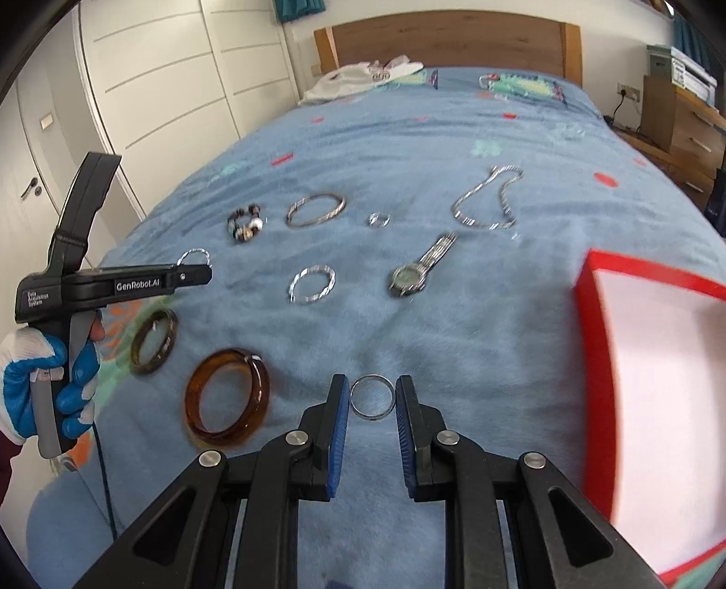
Q1. How far is it from the spot at pixel (569,318) over to the spot at pixel (573,191)?
A) 4.4 in
B) 8.8 in
C) 17.4 in
D) 2.2 in
A1. B) 8.8 in

Q2. Between the spot at pixel (227,207) and the spot at pixel (396,475), what's closest to the camera?
A) the spot at pixel (396,475)
B) the spot at pixel (227,207)
A2. A) the spot at pixel (396,475)

Q3. Any idea how far the spot at pixel (504,107) is from the spot at pixel (248,194)?
A) 29.7 in
B) 18.2 in
C) 79.2 in
D) 48.5 in
A3. A) 29.7 in

Q4. So how far away from us is the spot at pixel (569,318) in this picture?
A) 8.7 in
B) 12.7 in
C) 6.0 in
A4. C) 6.0 in

Q5. What is the distance between the camera and the spot at pixel (504,107)?
A) 17.3 in
B) 8.3 in
C) 12.0 in
D) 25.0 in
A5. D) 25.0 in

